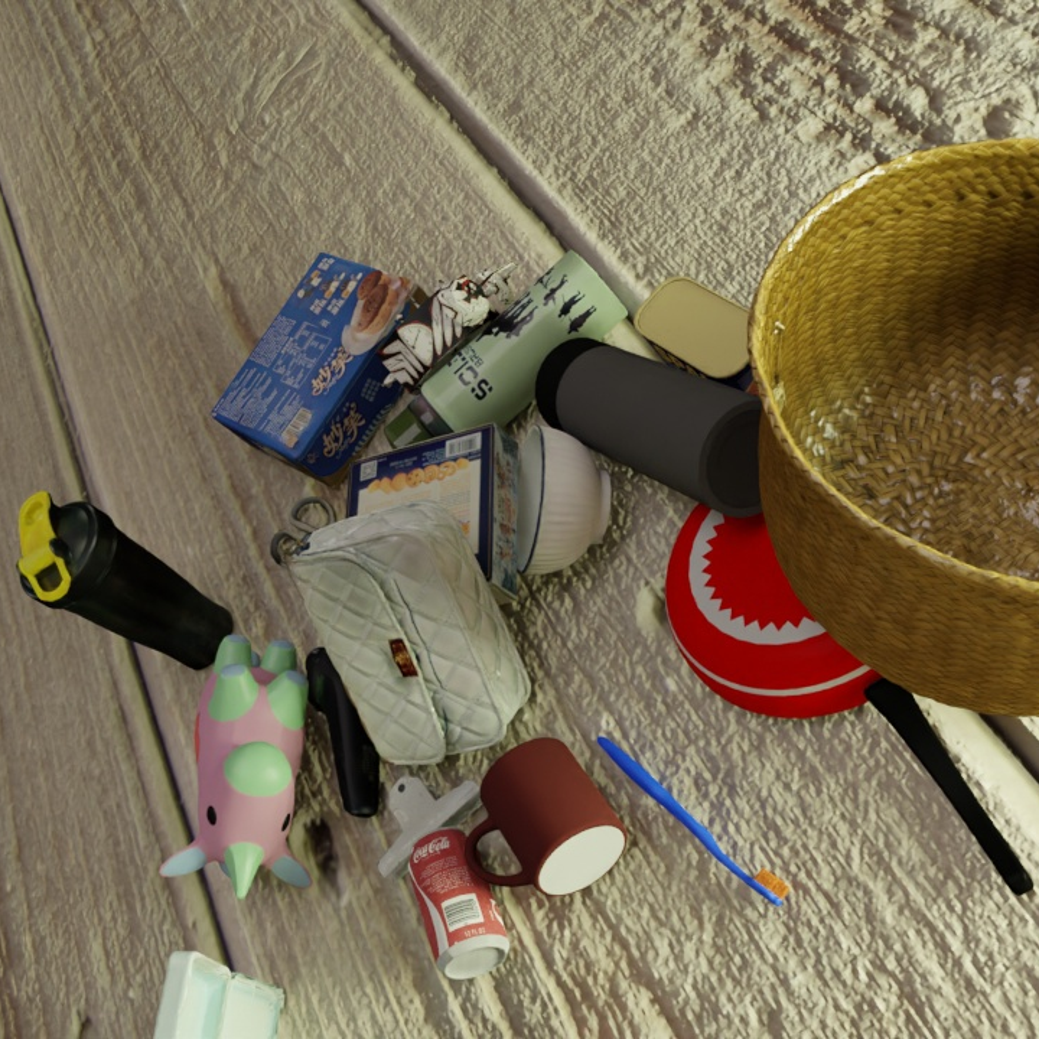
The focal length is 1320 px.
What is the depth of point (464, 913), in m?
0.92
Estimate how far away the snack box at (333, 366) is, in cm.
129.6
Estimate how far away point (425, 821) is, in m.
0.99
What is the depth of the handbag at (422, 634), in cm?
99.8
